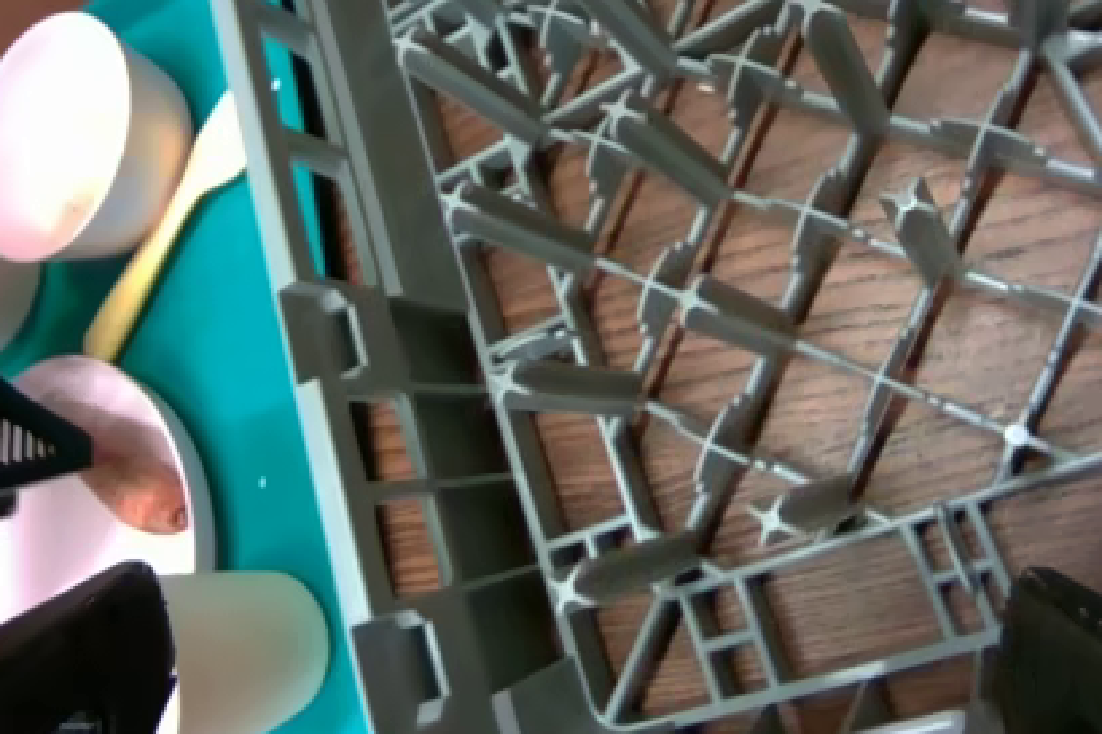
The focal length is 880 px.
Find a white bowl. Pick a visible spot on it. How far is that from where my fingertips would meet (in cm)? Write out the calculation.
Where the fingertips would meet: pixel (578, 611), depth ≈ 9.5 cm
White bowl: pixel (79, 135), depth ≈ 41.5 cm
Forward = object depth - fingertip depth = 41.5 - 9.5 = 32.0 cm
Right of the fingertips ≈ -24.0 cm
Down from the fingertips ≈ -10.9 cm
Distance = √(forward² + right² + down²) = √(32.0² + (-24.0)² + (-10.9)²) = 41.5 cm
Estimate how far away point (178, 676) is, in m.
0.273
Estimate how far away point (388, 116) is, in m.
0.325
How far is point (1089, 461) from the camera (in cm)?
22.8
